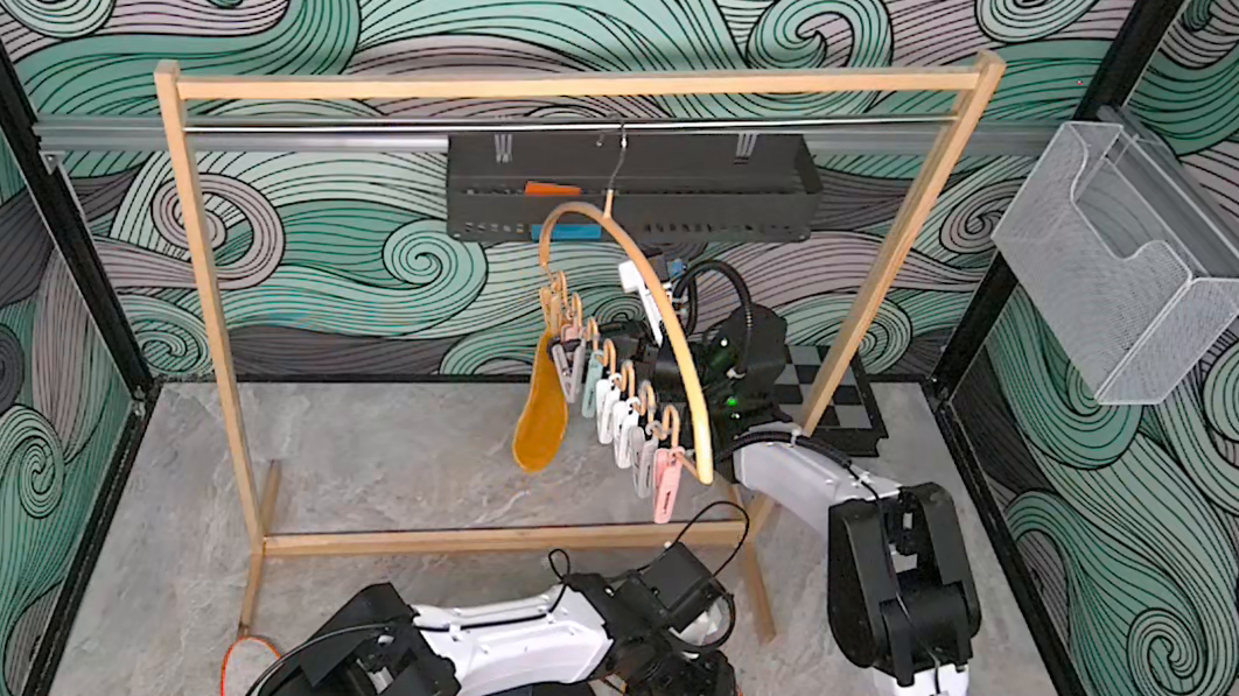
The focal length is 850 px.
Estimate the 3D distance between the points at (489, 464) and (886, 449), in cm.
53.9
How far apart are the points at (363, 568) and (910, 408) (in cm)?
80.2
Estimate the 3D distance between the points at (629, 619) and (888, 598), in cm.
19.4
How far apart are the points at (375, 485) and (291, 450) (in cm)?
13.6
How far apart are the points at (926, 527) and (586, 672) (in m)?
0.279
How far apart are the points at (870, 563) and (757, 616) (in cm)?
37.7
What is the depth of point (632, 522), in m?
1.091
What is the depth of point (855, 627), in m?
0.635
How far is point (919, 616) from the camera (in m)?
0.627
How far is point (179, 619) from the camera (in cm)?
99.7
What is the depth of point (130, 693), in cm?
92.7
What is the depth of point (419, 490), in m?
1.110
